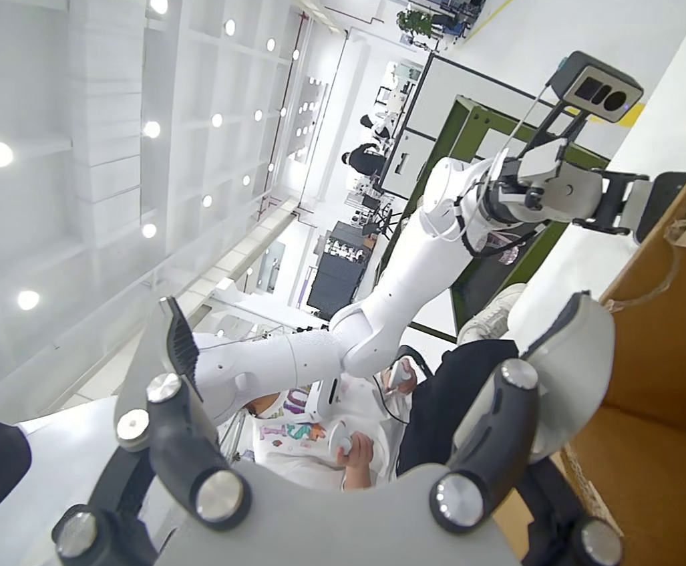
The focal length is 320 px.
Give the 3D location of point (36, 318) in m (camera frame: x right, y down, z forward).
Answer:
(-3.719, 0.431, 3.750)

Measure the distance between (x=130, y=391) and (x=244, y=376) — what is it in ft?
1.379

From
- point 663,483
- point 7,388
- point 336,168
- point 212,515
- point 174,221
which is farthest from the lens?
point 336,168

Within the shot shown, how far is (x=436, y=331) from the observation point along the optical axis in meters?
1.064

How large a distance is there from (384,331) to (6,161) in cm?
456.7

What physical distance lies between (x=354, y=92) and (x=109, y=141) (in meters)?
4.128

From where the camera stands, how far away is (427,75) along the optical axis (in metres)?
1.474

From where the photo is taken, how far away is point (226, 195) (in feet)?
20.306

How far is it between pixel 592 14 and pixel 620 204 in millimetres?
2391

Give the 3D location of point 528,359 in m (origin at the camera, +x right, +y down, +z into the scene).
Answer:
(0.048, 0.020, 0.081)

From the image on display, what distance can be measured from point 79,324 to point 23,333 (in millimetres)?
629

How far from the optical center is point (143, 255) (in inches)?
194.85

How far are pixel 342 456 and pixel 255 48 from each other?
6.660 metres

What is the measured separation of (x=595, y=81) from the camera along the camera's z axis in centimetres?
24.0

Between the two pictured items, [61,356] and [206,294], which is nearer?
[61,356]

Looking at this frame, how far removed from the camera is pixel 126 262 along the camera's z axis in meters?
4.692

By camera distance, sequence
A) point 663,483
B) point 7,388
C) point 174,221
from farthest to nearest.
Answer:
1. point 174,221
2. point 7,388
3. point 663,483

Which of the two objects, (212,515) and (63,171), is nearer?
(212,515)

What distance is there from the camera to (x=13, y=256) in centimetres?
336.8

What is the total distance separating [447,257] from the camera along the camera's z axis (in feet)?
1.357

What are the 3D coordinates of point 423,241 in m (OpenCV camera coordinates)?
(0.103, -0.055, 0.417)

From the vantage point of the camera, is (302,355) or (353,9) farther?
(353,9)

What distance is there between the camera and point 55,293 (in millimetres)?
3875
